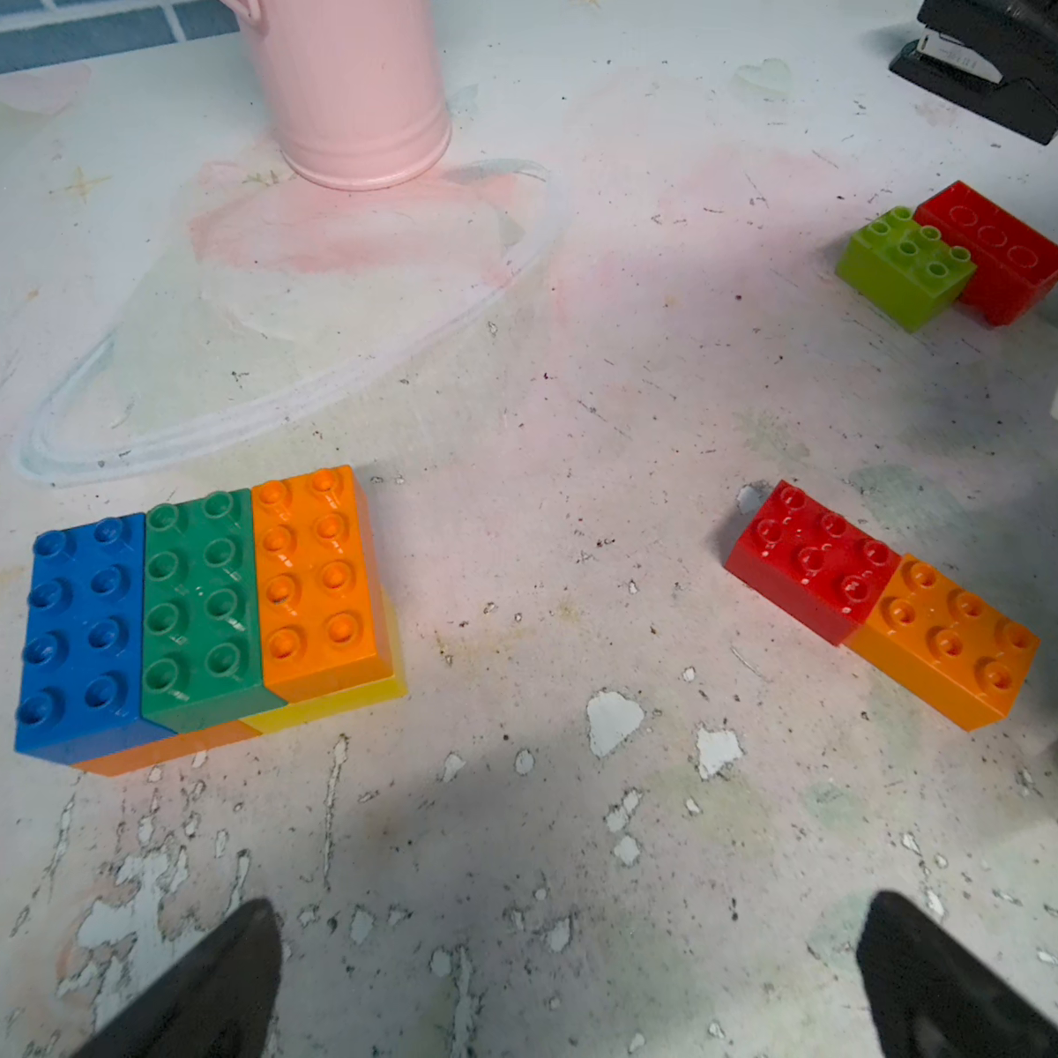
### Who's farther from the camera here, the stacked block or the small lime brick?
the small lime brick

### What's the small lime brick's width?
5.0 centimetres

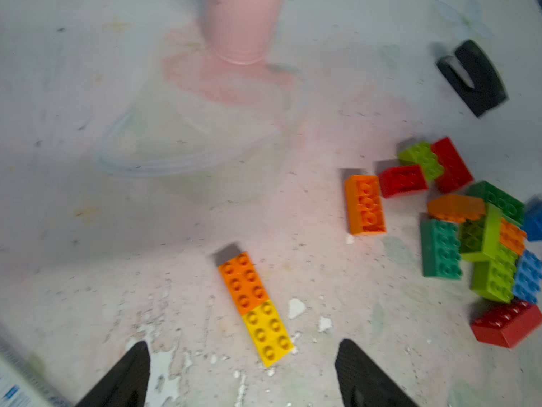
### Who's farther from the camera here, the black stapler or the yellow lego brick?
the black stapler

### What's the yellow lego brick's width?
3.1 centimetres

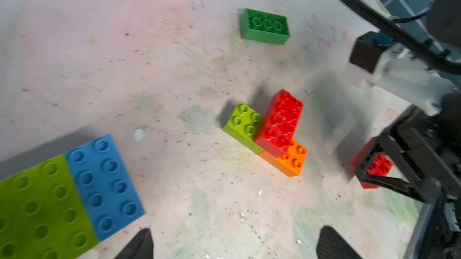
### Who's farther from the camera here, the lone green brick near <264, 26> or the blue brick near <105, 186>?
the lone green brick

